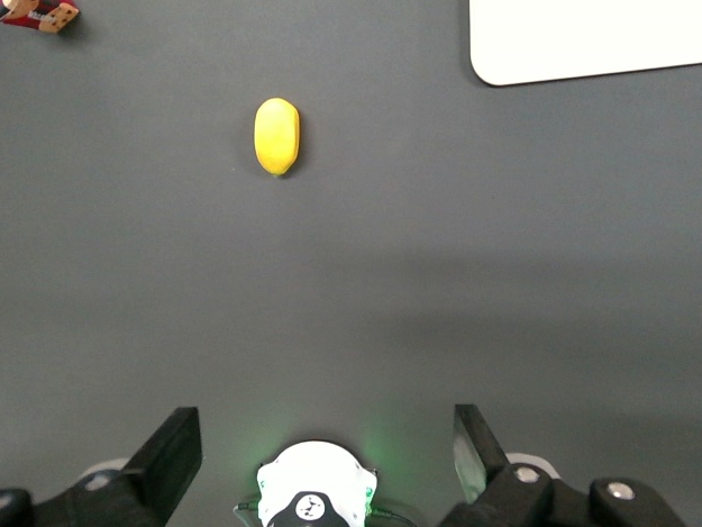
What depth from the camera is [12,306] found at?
0.616m

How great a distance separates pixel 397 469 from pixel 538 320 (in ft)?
1.032

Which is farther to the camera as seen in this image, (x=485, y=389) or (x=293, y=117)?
(x=485, y=389)

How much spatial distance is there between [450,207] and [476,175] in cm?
4.7

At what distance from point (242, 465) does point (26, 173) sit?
0.512 metres

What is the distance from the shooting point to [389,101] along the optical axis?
1.636ft

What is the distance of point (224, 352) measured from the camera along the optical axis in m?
0.621

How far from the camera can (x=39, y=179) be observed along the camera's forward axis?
55.7cm

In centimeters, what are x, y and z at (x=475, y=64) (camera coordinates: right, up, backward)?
(13.6, 21.6, -47.2)

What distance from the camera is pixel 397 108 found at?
0.500 metres

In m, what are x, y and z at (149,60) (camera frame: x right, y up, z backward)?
(-0.231, 0.234, -0.503)

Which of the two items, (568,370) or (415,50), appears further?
(568,370)

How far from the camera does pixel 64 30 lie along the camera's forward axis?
502 mm

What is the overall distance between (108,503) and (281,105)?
17.72 inches

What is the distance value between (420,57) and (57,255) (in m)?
0.531

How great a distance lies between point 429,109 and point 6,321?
0.651 meters

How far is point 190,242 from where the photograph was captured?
57.3cm

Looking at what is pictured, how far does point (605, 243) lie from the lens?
529mm

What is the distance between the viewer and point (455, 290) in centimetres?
56.4

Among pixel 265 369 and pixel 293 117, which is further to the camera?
pixel 265 369

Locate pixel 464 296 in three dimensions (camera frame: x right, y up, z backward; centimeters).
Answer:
(14.8, -4.2, -56.5)
